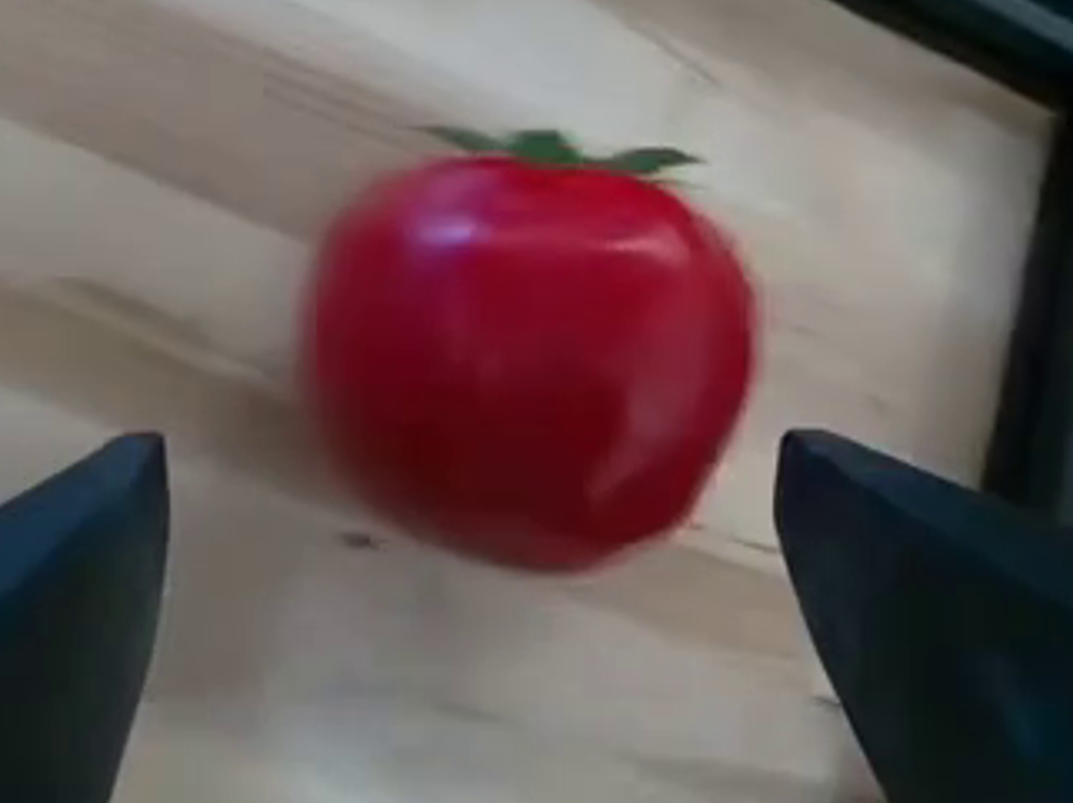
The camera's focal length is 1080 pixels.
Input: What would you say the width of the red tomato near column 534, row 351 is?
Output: approximately 6.9cm
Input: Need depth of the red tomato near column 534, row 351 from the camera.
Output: approximately 15.4cm
